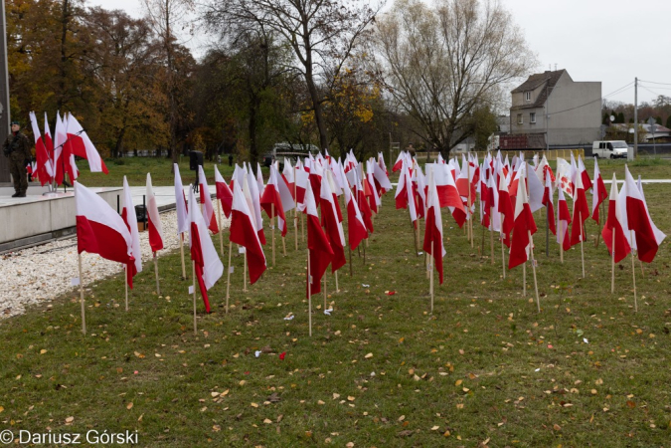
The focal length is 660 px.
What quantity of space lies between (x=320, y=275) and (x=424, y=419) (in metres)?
2.81

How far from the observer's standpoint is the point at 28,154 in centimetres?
1593

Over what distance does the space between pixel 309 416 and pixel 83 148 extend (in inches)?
473

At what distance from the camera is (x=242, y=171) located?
37.0 feet

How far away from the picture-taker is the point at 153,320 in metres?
8.18

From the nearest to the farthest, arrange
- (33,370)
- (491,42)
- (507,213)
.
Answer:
1. (33,370)
2. (507,213)
3. (491,42)

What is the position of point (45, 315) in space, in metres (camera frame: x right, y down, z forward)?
(-3.72, 1.16, 8.39)

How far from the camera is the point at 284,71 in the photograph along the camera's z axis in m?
29.5

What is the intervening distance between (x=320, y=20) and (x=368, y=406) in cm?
2534

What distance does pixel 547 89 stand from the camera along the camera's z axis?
64.0 metres

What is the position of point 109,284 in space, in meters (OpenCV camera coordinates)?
(-3.47, 0.93, 10.09)

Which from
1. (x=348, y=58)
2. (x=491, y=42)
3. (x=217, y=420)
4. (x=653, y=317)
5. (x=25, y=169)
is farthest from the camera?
(x=491, y=42)

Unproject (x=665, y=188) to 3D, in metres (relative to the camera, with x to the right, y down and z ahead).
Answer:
(11.96, -1.28, 23.75)

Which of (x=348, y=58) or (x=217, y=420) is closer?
(x=217, y=420)

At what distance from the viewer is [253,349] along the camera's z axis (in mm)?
7043

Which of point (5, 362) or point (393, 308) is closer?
point (5, 362)

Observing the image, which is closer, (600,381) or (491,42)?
(600,381)

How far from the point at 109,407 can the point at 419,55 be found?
34586 mm

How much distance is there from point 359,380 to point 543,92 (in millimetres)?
63729

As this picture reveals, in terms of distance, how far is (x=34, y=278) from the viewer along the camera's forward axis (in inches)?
418

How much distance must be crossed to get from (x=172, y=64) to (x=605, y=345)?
1452 inches

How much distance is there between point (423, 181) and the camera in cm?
1170

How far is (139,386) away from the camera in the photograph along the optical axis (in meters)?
6.03
